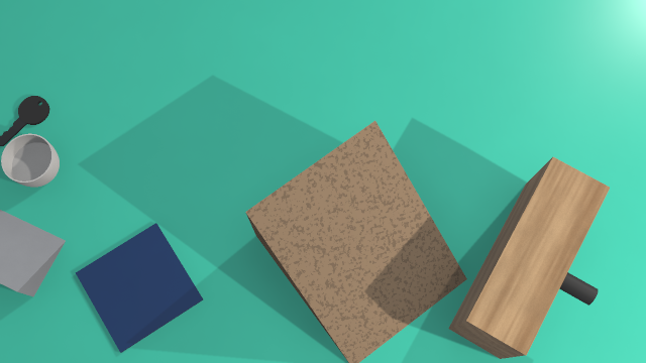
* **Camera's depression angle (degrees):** 74
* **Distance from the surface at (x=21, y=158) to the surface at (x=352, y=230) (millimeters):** 277
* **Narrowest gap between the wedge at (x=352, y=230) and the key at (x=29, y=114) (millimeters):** 202
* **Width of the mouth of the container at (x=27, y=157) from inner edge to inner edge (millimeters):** 38
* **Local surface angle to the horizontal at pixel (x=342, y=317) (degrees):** 32
